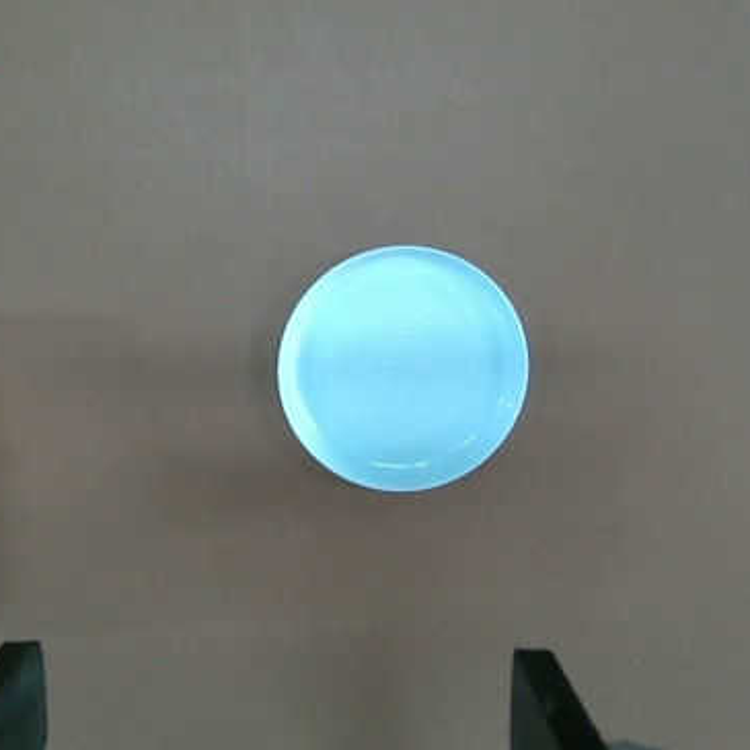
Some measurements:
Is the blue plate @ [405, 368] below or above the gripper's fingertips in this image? above
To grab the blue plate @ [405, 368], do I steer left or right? right
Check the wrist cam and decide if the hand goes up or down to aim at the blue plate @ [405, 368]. up
